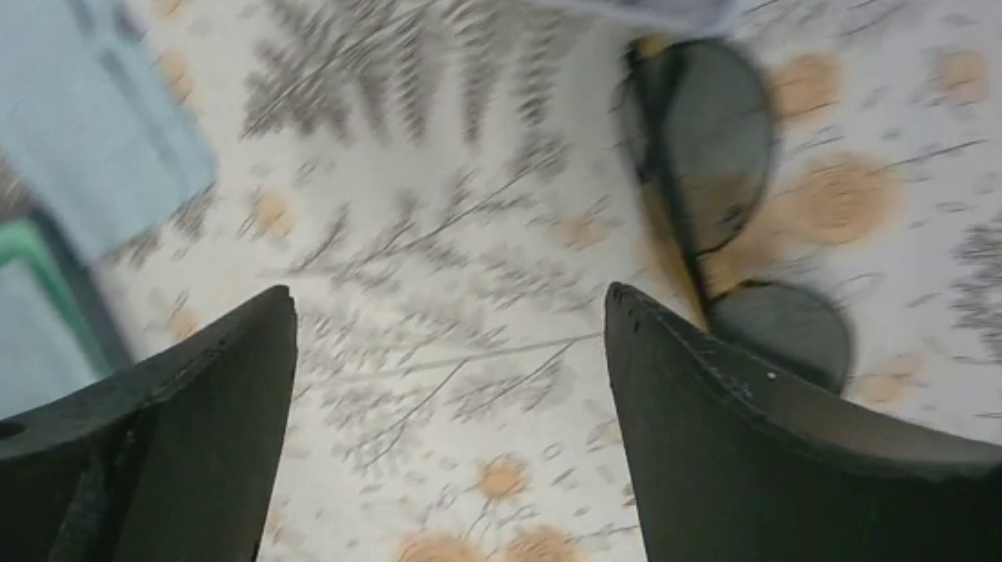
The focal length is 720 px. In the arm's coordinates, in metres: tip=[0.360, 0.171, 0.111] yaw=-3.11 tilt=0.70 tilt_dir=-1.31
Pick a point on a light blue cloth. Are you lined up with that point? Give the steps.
Light blue cloth: at (37, 39)
Going straight down, the gripper lands at: (502, 216)
Offset right in the picture ≈ -0.168 m
Offset up in the picture ≈ 0.061 m
Picture right, in the arm's axes = (cos(yaw), sin(yaw)) = (cos(-3.11), sin(-3.11)) = (-1.000, -0.032)
Picture up, in the arm's axes = (-sin(yaw), cos(yaw)) = (0.032, -1.000)
Move = offset right × picture right + offset up × picture up = -0.168 × (-1.000, -0.032) + 0.061 × (0.032, -1.000) = (0.170, -0.056) m
Goal = tip + move = (0.360, 0.171) + (0.170, -0.056) = (0.530, 0.115) m
Length of the move = √(0.170² + (-0.056)²) = 0.179 m
Lined up (within 0.02 m)? 0.179 ≥ 0.02, so no
